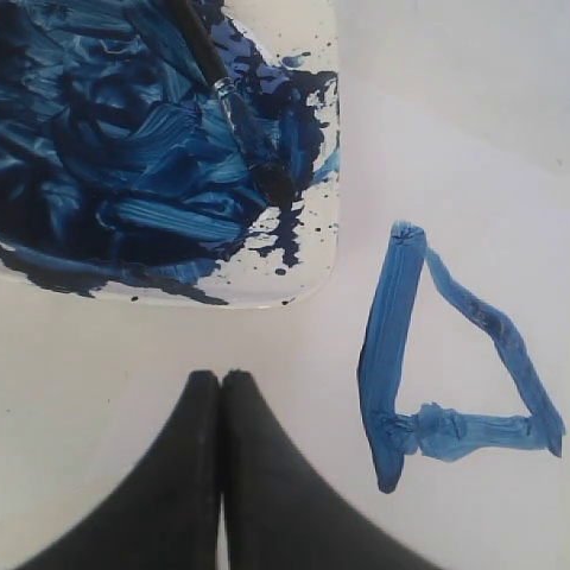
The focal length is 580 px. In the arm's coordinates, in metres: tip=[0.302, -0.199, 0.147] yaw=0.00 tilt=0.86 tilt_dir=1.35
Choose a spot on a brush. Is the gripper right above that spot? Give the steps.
Brush: at (215, 70)
Spot straight below the gripper: (135, 487)
Error right in the picture ≈ 0.029 m
Error up in the picture ≈ 0.214 m
Picture right, in the arm's axes = (cos(yaw), sin(yaw)) = (cos(0.00), sin(0.00)) = (1.000, 0.000)
Picture up, in the arm's axes = (-sin(yaw), cos(yaw)) = (0.000, 1.000)
Move = error right × picture right + error up × picture up = 0.029 × (1.000, 0.000) + 0.214 × (0.000, 1.000) = (0.029, 0.214) m
Target = tip + move = (0.302, -0.199) + (0.029, 0.214) = (0.331, 0.015) m
Distance to move = √(0.029² + 0.214²) = 0.216 m
Lined up (within 0.02 m)? 0.216 ≥ 0.02, so no
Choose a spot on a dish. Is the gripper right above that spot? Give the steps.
Dish: at (310, 245)
Spot straight below the gripper: (135, 487)
Error right in the picture ≈ 0.076 m
Error up in the picture ≈ 0.110 m
Picture right, in the arm's axes = (cos(yaw), sin(yaw)) = (cos(0.00), sin(0.00)) = (1.000, 0.000)
Picture up, in the arm's axes = (-sin(yaw), cos(yaw)) = (0.000, 1.000)
Move = error right × picture right + error up × picture up = 0.076 × (1.000, 0.000) + 0.110 × (0.000, 1.000) = (0.076, 0.110) m
Target = tip + move = (0.302, -0.199) + (0.076, 0.110) = (0.378, -0.089) m
Distance to move = √(0.076² + 0.110²) = 0.134 m
Lined up (within 0.02 m)? 0.134 ≥ 0.02, so no
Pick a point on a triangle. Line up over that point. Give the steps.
Triangle: at (387, 344)
Spot straight below the gripper: (135, 487)
Error right in the picture ≈ 0.123 m
Error up in the picture ≈ 0.070 m
Picture right, in the arm's axes = (cos(yaw), sin(yaw)) = (cos(0.00), sin(0.00)) = (1.000, 0.000)
Picture up, in the arm's axes = (-sin(yaw), cos(yaw)) = (0.000, 1.000)
Move = error right × picture right + error up × picture up = 0.123 × (1.000, 0.000) + 0.070 × (0.000, 1.000) = (0.123, 0.070) m
Target = tip + move = (0.302, -0.199) + (0.123, 0.070) = (0.425, -0.129) m
Distance to move = √(0.123² + 0.070²) = 0.142 m
Already lined up (within 0.02 m)? 0.142 ≥ 0.02, so no
